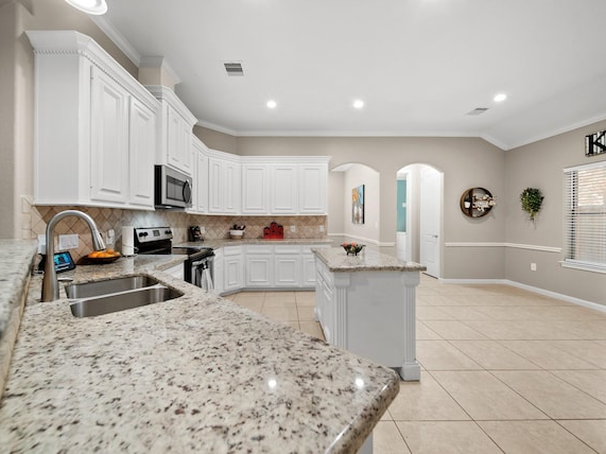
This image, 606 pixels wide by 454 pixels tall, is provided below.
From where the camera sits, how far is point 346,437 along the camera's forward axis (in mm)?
429

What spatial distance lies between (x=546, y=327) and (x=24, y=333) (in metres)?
4.57

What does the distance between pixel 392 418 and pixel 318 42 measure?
3244 millimetres

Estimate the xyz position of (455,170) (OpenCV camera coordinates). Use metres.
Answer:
(2.92, -1.09, 5.56)

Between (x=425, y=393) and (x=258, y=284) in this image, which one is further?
(x=258, y=284)

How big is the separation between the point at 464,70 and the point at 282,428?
4.12 metres

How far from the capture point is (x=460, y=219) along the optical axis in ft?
18.3

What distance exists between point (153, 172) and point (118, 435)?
2.72 meters

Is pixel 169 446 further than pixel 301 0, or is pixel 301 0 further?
pixel 301 0

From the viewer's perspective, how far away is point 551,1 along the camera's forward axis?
237cm

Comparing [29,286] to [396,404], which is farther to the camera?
[396,404]

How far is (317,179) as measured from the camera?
16.6 feet

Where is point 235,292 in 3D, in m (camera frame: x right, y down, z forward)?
(-1.12, 1.07, 4.59)

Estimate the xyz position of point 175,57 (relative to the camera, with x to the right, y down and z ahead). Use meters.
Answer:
(-1.39, -1.84, 3.02)

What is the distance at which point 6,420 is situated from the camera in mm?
403

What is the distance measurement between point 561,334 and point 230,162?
4966 millimetres

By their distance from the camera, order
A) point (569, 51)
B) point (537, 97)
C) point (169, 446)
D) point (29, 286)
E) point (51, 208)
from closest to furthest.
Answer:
point (169, 446) → point (29, 286) → point (51, 208) → point (569, 51) → point (537, 97)

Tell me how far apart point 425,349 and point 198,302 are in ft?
8.25

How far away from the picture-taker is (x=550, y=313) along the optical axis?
393 centimetres

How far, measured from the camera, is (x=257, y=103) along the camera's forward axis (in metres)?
4.15

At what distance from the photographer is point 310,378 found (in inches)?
22.3

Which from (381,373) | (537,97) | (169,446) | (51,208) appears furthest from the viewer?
(537,97)

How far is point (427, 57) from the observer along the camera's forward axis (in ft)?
10.3
